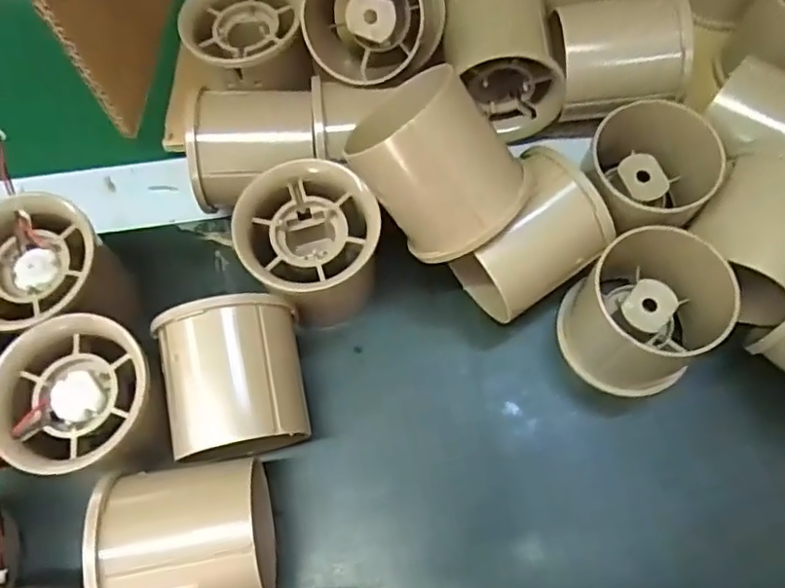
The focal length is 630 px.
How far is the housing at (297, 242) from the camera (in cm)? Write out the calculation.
Edges: (309, 158), (309, 326)
Real span ≈ 6.9 cm
Apparent span = 326 − 158 = 168 px
Depth = focal length × real span ÷ apparent span = 630 × 6.9 ÷ 168 = 25.9 cm
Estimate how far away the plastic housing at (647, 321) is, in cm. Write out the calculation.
Edges: (580, 377), (712, 246)
Real span ≈ 7.4 cm
Apparent span = √((712 − 580)² + (377 − 246)²) = 186 px
Depth = focal length × real span ÷ apparent span = 630 × 7.4 ÷ 186 = 25.1 cm
